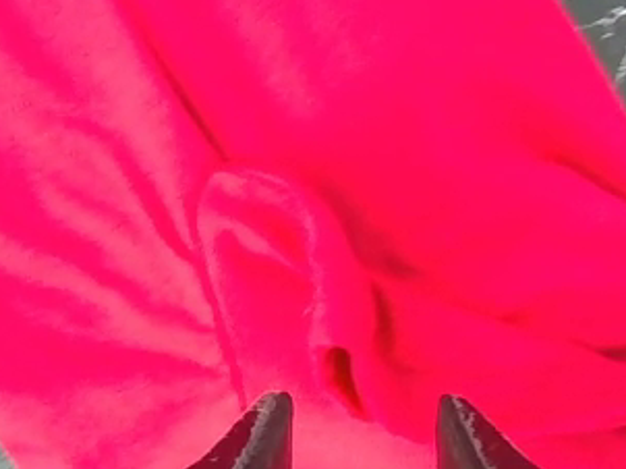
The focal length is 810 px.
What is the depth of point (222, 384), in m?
0.221
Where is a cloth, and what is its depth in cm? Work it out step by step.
Pixel: (193, 106)
Edge pixels: (3, 442), (558, 7)
Size in pixels = √((558 - 3)² + (442 - 7)²) = 705 px
Physical size ≈ 19.4 cm
Distance from the camera = focal length × physical size / size in pixels = 810 × 19.4 / 705 = 22.3 cm
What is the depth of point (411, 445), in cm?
22.5
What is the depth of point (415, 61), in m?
0.221
